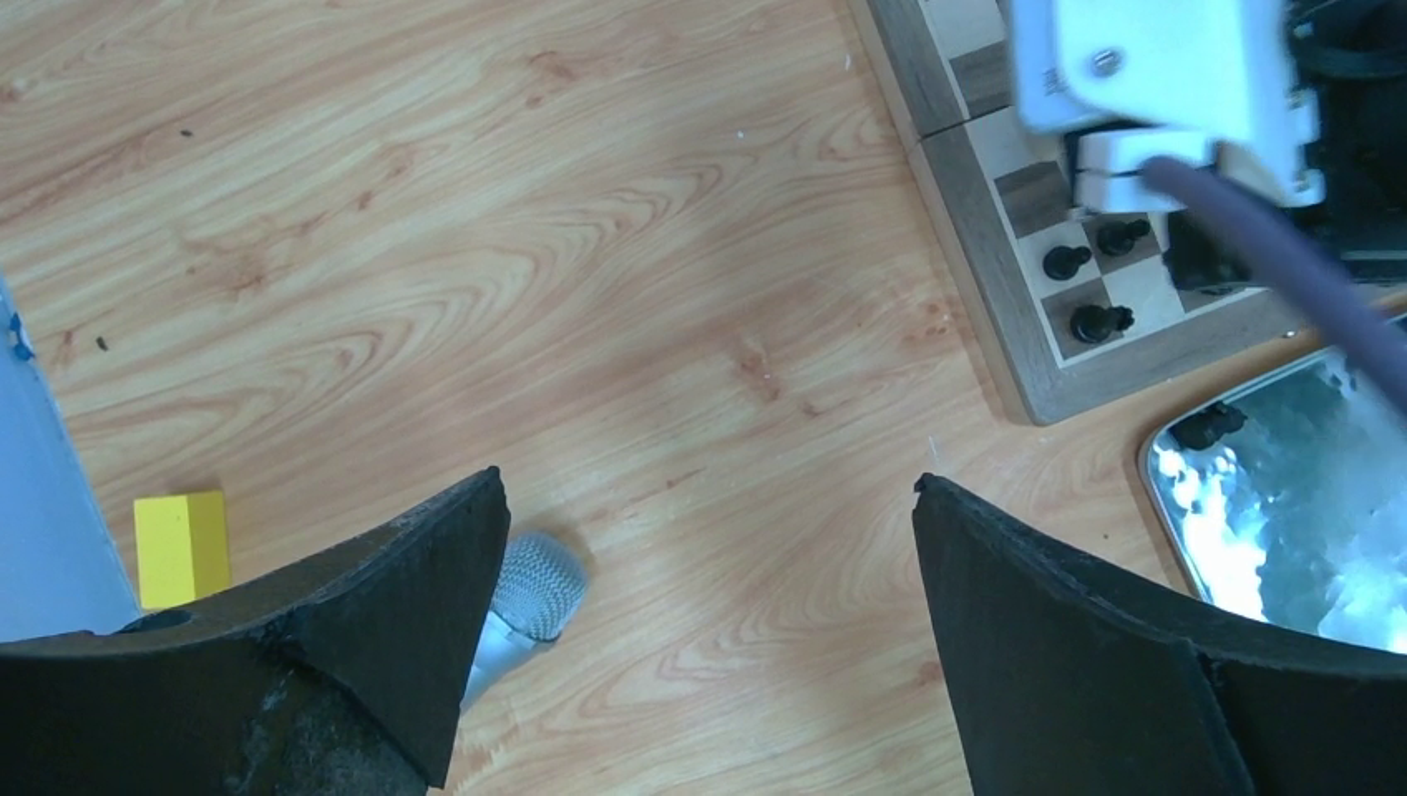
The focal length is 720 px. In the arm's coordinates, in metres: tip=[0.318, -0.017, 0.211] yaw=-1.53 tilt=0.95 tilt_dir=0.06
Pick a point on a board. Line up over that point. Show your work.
Board: at (989, 169)
Where the gripper would land: (721, 463)
Offset right in the image: about 0.122 m
Offset up in the image: about 0.136 m
Image right, in the arm's axes = (cos(yaw), sin(yaw)) = (cos(-1.53), sin(-1.53)) = (0.041, -0.999)
Image up, in the arm's axes = (-sin(yaw), cos(yaw)) = (0.999, 0.041)
Move = offset right * image right + offset up * image up = 0.122 * (0.041, -0.999) + 0.136 * (0.999, 0.041) = (0.141, -0.116) m
Target = tip + move = (0.318, -0.017) + (0.141, -0.116) = (0.459, -0.133) m
Length of the move = sqrt(0.141^2 + (-0.116)^2) = 0.183 m
Lined up before moving (within 0.02 m)? 0.183 >= 0.02, so no
